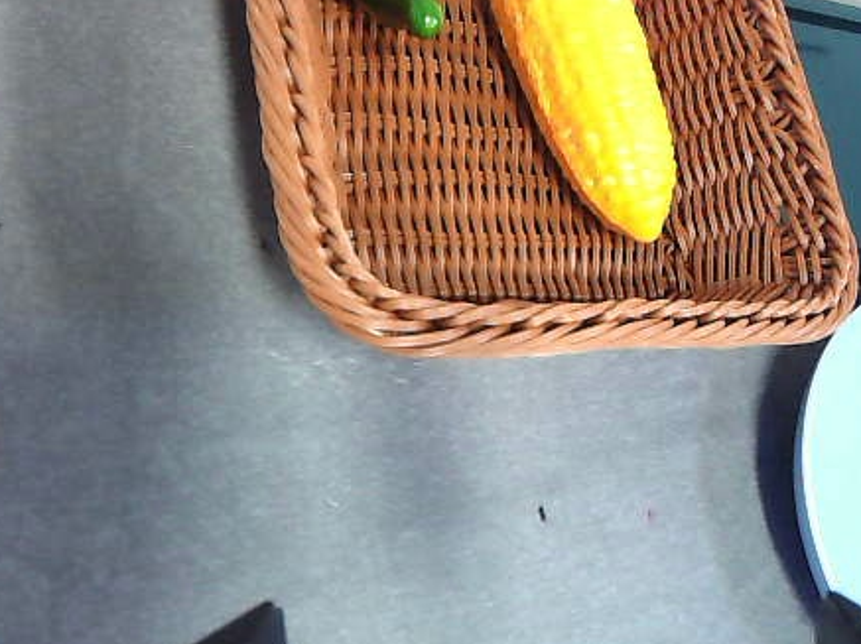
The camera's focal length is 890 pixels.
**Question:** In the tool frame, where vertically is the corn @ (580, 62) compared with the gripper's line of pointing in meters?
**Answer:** 0.074 metres up

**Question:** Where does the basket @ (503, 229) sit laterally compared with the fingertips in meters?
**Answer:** 0.019 metres to the left

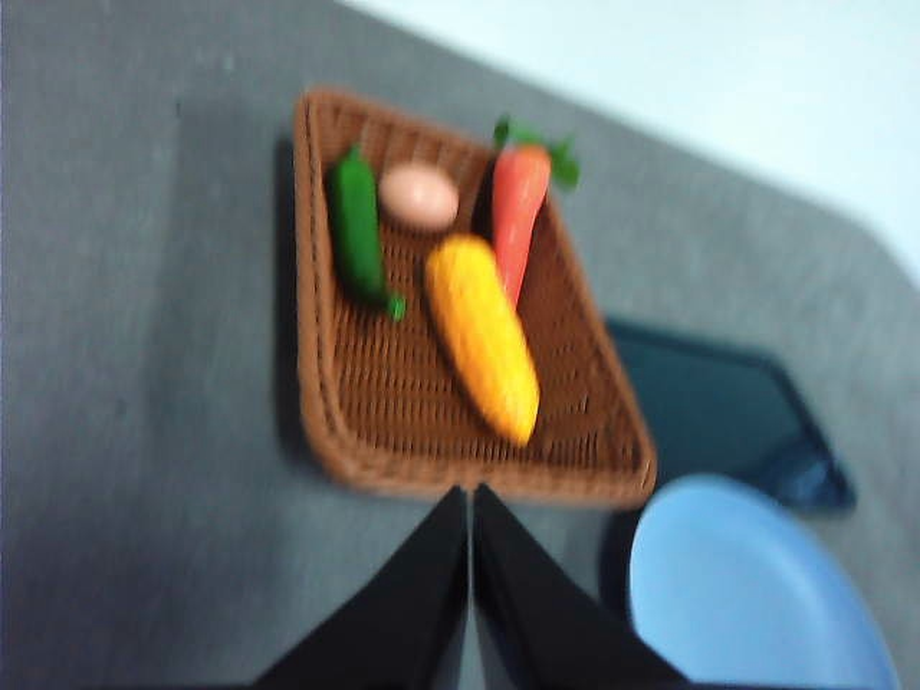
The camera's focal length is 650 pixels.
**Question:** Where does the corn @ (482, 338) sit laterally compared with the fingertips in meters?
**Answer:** 0.006 metres to the right

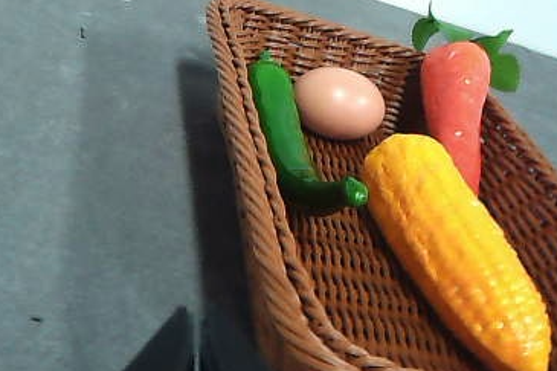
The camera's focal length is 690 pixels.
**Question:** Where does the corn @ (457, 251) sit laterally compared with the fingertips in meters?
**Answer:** 0.117 metres to the right

